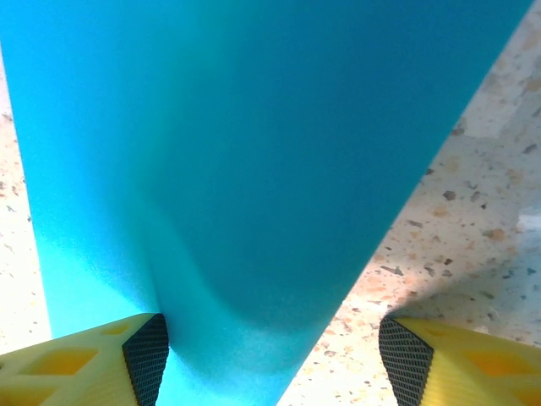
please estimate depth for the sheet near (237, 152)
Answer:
Around 0.069 meters.
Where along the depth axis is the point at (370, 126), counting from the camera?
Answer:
Around 0.060 meters.
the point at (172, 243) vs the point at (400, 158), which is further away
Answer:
The point at (172, 243).
